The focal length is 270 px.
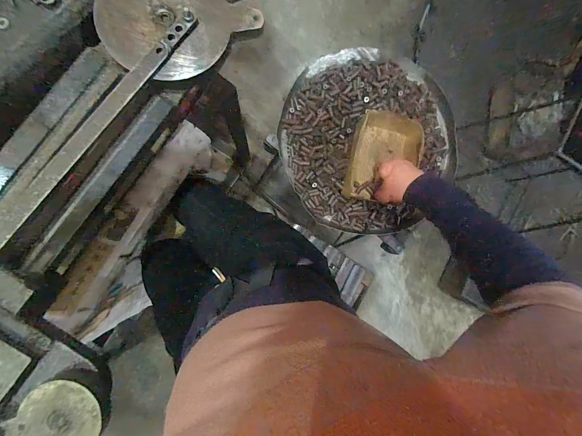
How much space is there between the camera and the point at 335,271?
657 mm

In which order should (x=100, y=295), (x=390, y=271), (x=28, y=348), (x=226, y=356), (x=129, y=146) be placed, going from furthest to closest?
(x=390, y=271) > (x=100, y=295) > (x=129, y=146) > (x=28, y=348) > (x=226, y=356)

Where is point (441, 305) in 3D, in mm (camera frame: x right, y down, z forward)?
(713, 413, 1269)

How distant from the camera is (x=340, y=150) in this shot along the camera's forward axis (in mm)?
557

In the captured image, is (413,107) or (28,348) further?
(413,107)

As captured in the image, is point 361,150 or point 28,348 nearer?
point 28,348

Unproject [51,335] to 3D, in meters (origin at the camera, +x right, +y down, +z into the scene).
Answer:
(-0.313, 0.154, 0.353)

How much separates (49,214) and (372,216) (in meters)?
0.54

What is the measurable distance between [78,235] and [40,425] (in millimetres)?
244

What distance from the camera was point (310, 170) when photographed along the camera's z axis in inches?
21.97

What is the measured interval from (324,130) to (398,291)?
97.8 centimetres

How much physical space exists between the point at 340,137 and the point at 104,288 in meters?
0.56

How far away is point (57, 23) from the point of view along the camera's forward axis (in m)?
0.36

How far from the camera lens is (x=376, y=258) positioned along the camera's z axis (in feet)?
3.97

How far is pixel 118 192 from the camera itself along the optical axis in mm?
465

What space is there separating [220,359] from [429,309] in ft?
4.10

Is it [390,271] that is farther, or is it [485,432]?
[390,271]

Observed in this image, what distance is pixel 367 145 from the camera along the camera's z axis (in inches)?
21.48

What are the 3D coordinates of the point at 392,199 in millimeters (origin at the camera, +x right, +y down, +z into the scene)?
(173, -32, 457)

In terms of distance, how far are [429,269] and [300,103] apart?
1108 millimetres

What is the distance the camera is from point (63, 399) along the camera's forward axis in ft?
1.06

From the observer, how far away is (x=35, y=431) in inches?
12.73

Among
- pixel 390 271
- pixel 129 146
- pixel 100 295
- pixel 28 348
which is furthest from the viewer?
pixel 390 271
